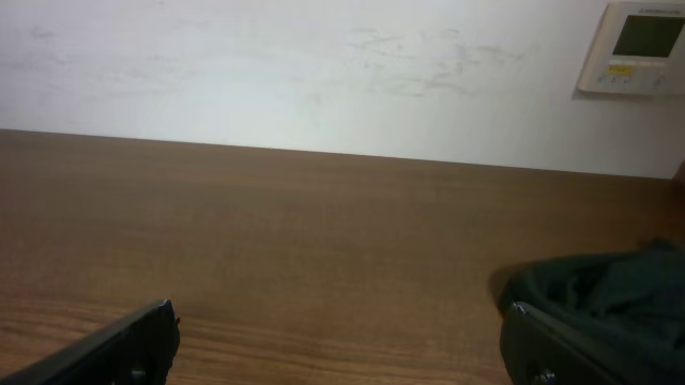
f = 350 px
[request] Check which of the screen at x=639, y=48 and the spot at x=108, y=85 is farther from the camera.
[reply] The spot at x=108, y=85
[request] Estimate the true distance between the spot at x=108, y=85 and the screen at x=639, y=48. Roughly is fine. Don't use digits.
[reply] Thirty-three inches
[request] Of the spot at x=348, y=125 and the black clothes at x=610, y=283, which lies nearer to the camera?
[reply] The black clothes at x=610, y=283
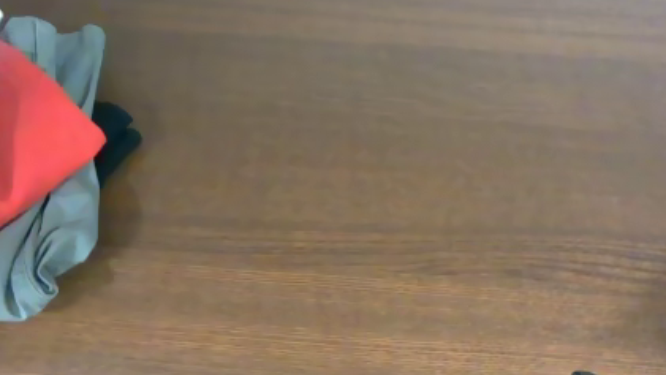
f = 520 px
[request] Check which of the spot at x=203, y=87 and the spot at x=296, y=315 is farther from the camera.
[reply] The spot at x=203, y=87
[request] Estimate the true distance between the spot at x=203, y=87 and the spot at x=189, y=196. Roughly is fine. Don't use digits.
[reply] Five inches
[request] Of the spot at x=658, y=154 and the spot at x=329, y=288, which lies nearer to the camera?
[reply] The spot at x=329, y=288
